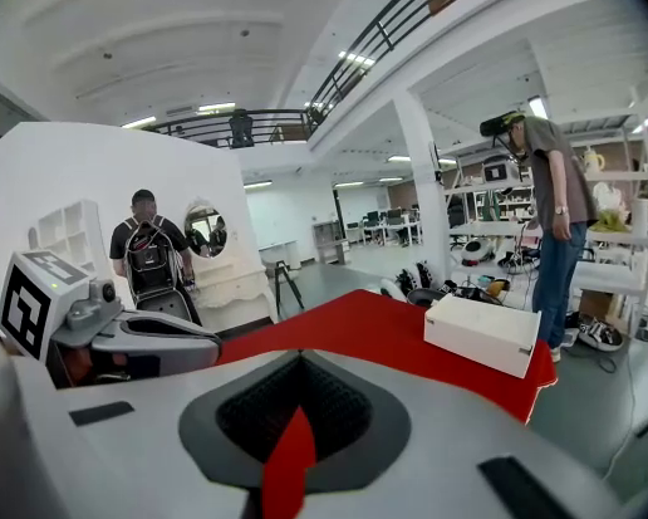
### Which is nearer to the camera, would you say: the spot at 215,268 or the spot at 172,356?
The spot at 172,356.

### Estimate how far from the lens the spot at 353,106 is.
2.31 m.

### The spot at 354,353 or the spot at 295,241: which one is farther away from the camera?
The spot at 295,241.

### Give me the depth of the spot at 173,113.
4.06 m.

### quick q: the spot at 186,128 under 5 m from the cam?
Yep.

